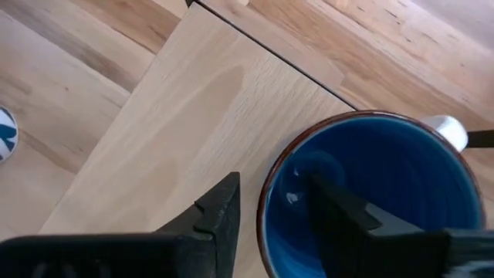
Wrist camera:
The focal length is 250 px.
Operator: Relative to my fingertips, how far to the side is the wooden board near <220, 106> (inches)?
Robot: left by 1.4
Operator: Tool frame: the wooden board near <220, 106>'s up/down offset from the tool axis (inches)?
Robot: up by 0.4
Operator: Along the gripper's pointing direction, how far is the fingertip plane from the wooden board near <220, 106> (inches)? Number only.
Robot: 3.9
